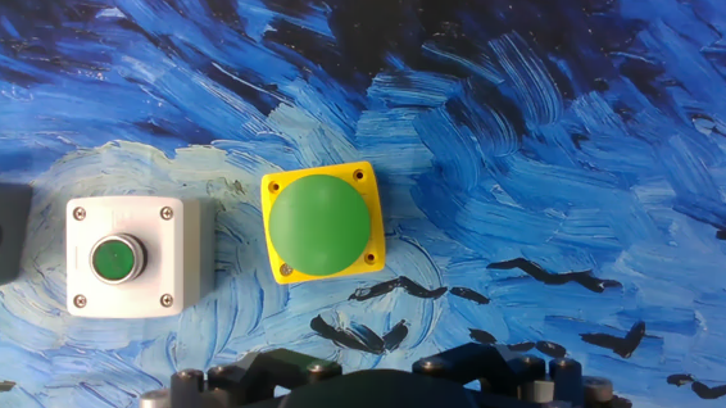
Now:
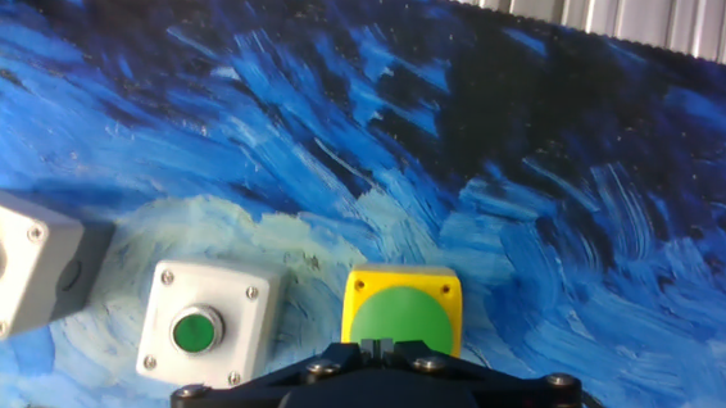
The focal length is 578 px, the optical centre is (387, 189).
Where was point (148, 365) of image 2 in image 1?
[78, 303]
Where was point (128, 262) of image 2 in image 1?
[53, 221]
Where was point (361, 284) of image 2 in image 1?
[275, 186]
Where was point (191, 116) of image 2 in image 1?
[85, 63]
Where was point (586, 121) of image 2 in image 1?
out of view
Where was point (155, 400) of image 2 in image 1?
[107, 351]
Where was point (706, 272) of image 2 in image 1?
[617, 121]
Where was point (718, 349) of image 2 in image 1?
[644, 193]
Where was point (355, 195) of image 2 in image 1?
[265, 112]
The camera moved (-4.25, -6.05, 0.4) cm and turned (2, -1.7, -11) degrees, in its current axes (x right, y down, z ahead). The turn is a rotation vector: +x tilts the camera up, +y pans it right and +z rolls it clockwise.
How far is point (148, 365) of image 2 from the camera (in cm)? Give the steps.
In image 1: (78, 303)
Lens distortion: small
With the camera's turn undone = (78, 303) rotated by (-2, 1.7, 11) degrees = (80, 263)
Shift in y = 263 - 365 = -102 px
Pixels from centre = 263 - 189 = 74 px
Depth = (focal length * move down - pixels from centre * move ahead) / shift = (578 * (-6.05) - 74 * 0.4) / (-102) = (-3496.9 - 29.6) / (-102) = -3526.5 / (-102) = 34.6 cm
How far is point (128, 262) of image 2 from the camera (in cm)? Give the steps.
In image 1: (53, 221)
Lens distortion: small
With the camera's turn undone = (53, 221) rotated by (-2, 1.7, 11) degrees = (73, 179)
Shift in y = 179 - 262 = -83 px
Pixels from centre = 179 - 189 = -10 px
Depth = (focal length * move down - pixels from centre * move ahead) / shift = (578 * (-6.05) - (-10) * 0.4) / (-83) = (-3496.9 - (-4)) / (-83) = -3492.9 / (-83) = 42.1 cm
